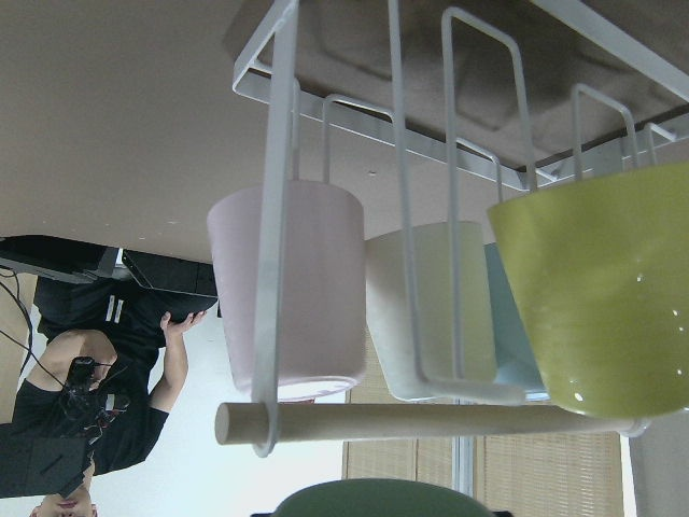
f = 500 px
**Question:** How much distance separates the camera from the point at x=263, y=39?
**Answer:** 21.8 cm

**Question:** Can you see whether the point at x=272, y=429 or the point at x=136, y=388 is farther from the camera?
**Answer:** the point at x=136, y=388

**Question:** Roughly how far is the point at x=272, y=429 from the point at x=263, y=39 in the actual scene?
**Answer:** 16.2 cm

**Question:** The point at x=594, y=392 vs the point at x=39, y=438: is the first one farther from the camera?
**Answer:** no

**Question:** Tell me how far into the scene the point at x=587, y=196 sits, measured from the camera.
**Answer:** 16.5 cm

**Question:** Range to the point at x=135, y=130?
**Answer:** 33.6 cm

**Question:** Distance between the point at x=135, y=130 and the point at x=136, y=388 please
**Answer:** 159.6 cm

